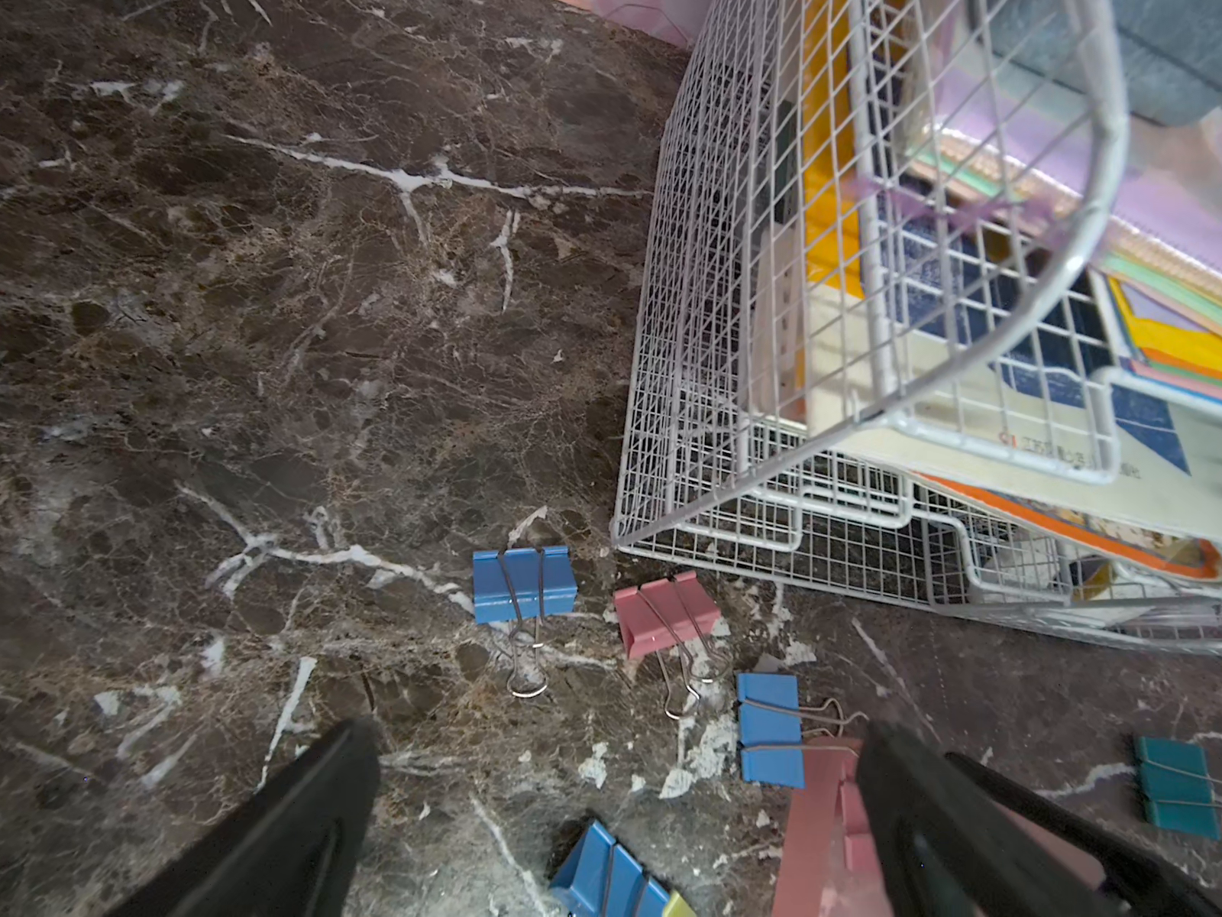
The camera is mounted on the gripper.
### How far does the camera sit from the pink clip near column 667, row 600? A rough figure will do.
about 281 mm

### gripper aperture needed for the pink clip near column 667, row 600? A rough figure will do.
about 52 mm

